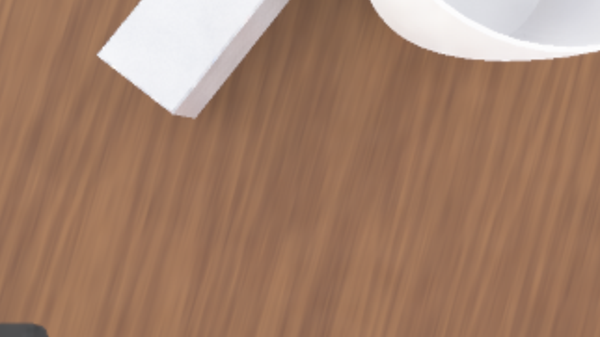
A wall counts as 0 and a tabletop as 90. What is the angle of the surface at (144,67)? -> roughly 90 deg
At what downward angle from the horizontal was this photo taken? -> roughly 86 deg
